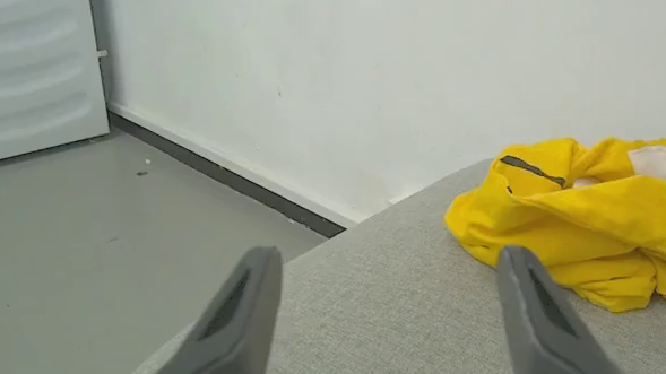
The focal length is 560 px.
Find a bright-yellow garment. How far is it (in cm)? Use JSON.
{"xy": [631, 235], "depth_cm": 31.6}
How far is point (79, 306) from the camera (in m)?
0.907
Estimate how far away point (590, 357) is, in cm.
7.8
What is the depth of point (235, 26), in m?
1.087
